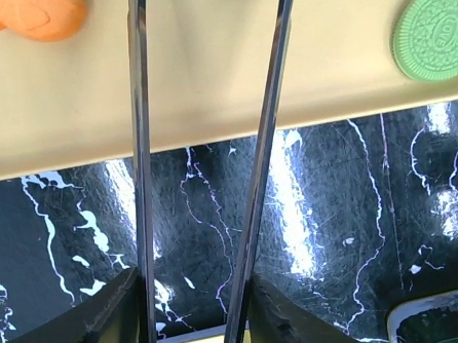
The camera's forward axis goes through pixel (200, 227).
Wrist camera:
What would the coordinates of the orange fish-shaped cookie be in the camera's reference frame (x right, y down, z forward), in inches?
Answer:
(-2.8, -3.9, 7.1)
